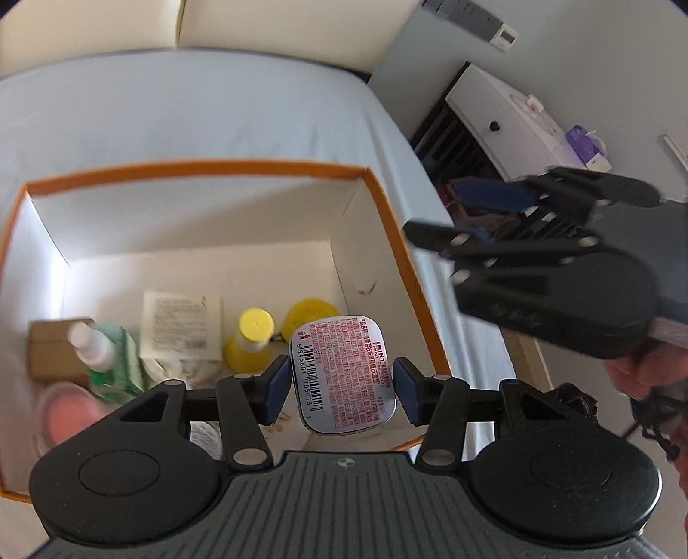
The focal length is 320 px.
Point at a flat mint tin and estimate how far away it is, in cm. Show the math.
Position in the image: (344, 366)
Endpoints: (294, 385), (389, 366)
Span in pixels = √((389 - 294)² + (385 - 366)²) = 97 px
True span ≈ 4.1 cm
Distance = focal length · true span / span in pixels = 320 · 4.1 / 97 = 13.5 cm
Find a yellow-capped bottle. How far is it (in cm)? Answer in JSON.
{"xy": [254, 340], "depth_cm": 19.3}
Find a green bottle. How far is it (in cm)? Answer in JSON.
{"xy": [108, 357], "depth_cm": 15.1}
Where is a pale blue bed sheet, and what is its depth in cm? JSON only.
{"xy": [194, 108], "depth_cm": 38.8}
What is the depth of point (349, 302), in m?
0.31
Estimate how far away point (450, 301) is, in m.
0.39
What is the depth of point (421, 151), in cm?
101.8
